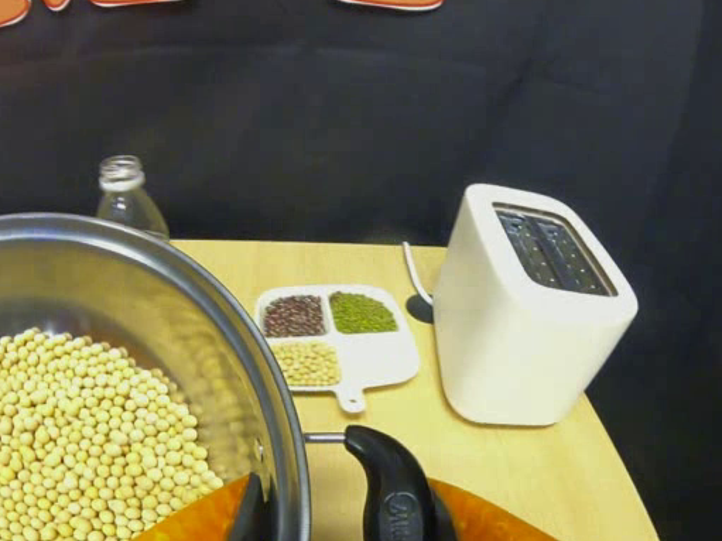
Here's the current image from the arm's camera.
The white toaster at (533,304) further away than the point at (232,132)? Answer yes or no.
no
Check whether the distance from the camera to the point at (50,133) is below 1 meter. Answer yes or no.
yes
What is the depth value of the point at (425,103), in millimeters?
around 554 millimeters
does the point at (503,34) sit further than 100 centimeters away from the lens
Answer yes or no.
no
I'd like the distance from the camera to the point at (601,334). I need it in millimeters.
around 275 millimeters
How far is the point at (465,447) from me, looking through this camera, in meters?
around 0.33 meters
